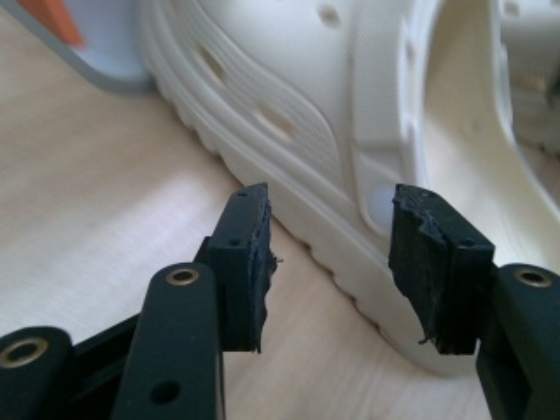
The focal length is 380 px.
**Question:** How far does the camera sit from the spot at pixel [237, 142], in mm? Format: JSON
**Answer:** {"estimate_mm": 161}

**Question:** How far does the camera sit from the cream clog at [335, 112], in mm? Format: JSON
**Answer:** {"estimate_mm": 130}

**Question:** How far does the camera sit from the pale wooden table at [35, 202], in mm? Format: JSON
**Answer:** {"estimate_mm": 152}

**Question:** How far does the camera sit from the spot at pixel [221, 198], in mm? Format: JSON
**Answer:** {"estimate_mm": 176}

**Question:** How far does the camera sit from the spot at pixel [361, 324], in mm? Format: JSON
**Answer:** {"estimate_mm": 170}

